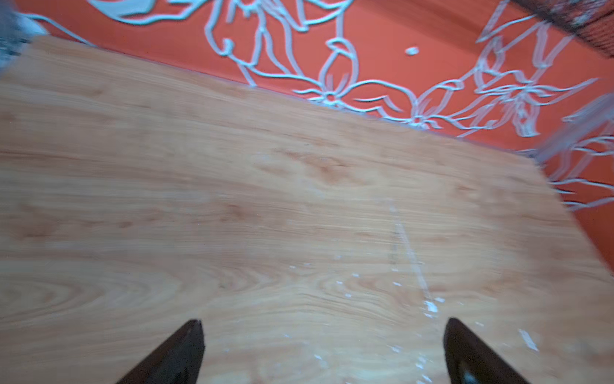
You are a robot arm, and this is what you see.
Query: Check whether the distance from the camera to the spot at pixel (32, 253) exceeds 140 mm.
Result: Yes.
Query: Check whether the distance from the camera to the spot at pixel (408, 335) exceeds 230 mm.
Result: Yes.
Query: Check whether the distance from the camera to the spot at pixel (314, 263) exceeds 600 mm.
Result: No.
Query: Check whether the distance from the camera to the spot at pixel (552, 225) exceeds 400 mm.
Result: Yes.
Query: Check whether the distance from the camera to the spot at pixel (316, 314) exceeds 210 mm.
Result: Yes.
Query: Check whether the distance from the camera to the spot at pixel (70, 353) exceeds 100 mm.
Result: Yes.
